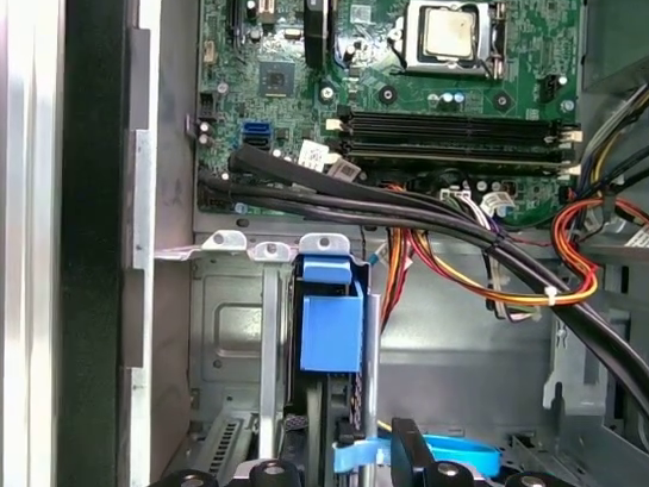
Input: So how far away from us is the disk seen at (331,322) in this picture? Roughly is fine. Answer in a sentence.
Output: The camera sees the disk seen at (331,322) at a depth of 16 cm.
Input: How far is the motherboard seen at (419,77) from me, looking through this camera? Roughly is fine. Answer in a sentence.
Output: From where the picture was taken, the motherboard seen at (419,77) is about 30 cm away.
Input: What's the camera depth reading for point (474,147)? Roughly is fine. Answer in a sentence.
Output: The picture puts point (474,147) at a depth of 30 cm.
Input: Judging from the image, how far is the disk seen at (331,322) from point (2,154)? Roughly is fine. Answer in a sentence.
Output: A string stretched from the disk seen at (331,322) to point (2,154) would measure 28 cm.
Input: How far into the scene is point (592,422), counting from the camera? Roughly is fine. Answer in a sentence.
Output: From the viewpoint of this photo, point (592,422) is 28 cm away.
